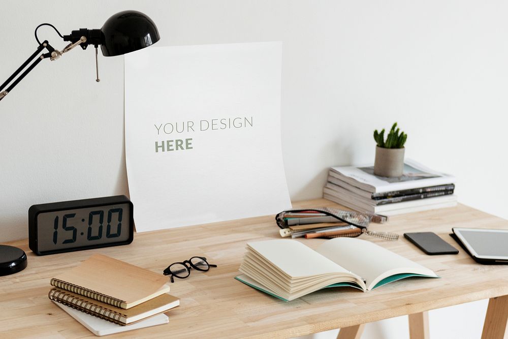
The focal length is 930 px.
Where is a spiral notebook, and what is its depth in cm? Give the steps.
Location: (113, 310)
Opposite edges: (49, 298), (179, 304)
Apparent span = √((179 − 49)² + (304 − 298)²) = 130 px
Actual span ≈ 17.0 cm
Depth = focal length × actual span / apparent span = 930 × 17.0 / 130 = 121.6 cm
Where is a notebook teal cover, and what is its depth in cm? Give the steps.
Location: (341, 285)
Opposite edges: (236, 279), (433, 277)
Apparent span = √((433 − 236)² + (279 − 277)²) = 197 px
Actual span ≈ 28.2 cm
Depth = focal length × actual span / apparent span = 930 × 28.2 / 197 = 133.1 cm
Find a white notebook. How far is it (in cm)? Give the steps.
Location: (109, 326)
Opposite edges: (53, 302), (167, 322)
Apparent span = √((167 − 53)² + (322 − 302)²) = 116 px
Actual span ≈ 14.9 cm
Depth = focal length × actual span / apparent span = 930 × 14.9 / 116 = 119.5 cm
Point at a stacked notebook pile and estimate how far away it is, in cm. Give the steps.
Location: (390, 190)
Opposite edges: (324, 188), (453, 191)
Apparent span = √((453 − 324)² + (191 − 188)²) = 129 px
Actual span ≈ 23.4 cm
Depth = focal length × actual span / apparent span = 930 × 23.4 / 129 = 168.7 cm
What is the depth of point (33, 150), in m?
1.49
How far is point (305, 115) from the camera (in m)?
1.72
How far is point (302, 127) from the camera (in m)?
1.72
